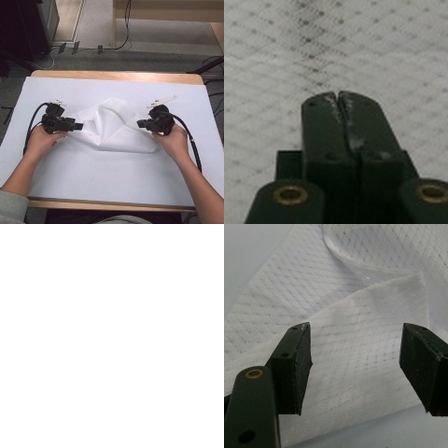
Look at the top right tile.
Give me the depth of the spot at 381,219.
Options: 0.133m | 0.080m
0.080m
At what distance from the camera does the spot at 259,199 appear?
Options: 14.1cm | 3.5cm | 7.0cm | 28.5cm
7.0cm
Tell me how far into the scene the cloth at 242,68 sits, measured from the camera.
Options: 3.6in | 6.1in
6.1in
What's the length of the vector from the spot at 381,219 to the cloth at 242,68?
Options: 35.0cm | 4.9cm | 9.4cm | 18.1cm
9.4cm
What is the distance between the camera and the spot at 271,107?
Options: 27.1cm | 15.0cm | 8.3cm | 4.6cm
15.0cm
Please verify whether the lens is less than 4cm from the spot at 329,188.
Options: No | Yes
No
